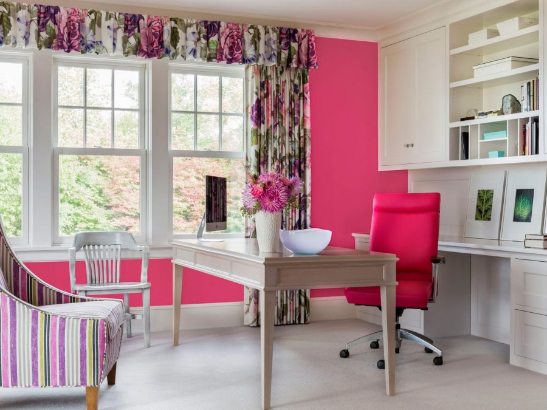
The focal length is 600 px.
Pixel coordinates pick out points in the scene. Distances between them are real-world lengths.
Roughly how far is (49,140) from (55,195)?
1.41 feet

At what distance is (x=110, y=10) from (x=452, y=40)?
104 inches

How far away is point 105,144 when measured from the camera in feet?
15.7

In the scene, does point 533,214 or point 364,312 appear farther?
point 364,312

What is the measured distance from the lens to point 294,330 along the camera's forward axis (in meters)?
4.81

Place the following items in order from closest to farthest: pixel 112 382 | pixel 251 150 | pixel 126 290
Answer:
pixel 112 382
pixel 126 290
pixel 251 150

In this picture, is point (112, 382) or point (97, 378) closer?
point (97, 378)

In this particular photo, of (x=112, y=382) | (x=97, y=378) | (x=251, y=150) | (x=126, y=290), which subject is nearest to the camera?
(x=97, y=378)

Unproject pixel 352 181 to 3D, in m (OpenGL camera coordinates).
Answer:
(0.71, 0.21, -5.37)

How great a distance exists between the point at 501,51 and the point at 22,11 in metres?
3.58

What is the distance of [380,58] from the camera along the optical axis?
540cm

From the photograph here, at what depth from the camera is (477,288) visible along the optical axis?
468 centimetres

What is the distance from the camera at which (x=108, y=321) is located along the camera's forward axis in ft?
9.06

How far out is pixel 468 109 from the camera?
15.5 feet

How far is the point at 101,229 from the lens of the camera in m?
4.76

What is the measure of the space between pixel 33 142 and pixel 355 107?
2.72 metres

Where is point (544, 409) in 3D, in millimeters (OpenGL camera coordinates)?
(1329, -1000, -2930)

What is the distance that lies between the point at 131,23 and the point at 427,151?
254 cm

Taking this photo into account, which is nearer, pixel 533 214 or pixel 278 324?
pixel 533 214

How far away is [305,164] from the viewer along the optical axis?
512 cm

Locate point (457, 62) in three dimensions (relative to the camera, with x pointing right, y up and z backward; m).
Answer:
(1.43, 1.11, -4.67)

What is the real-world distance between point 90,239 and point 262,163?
1.51 meters

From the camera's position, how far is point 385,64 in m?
5.34
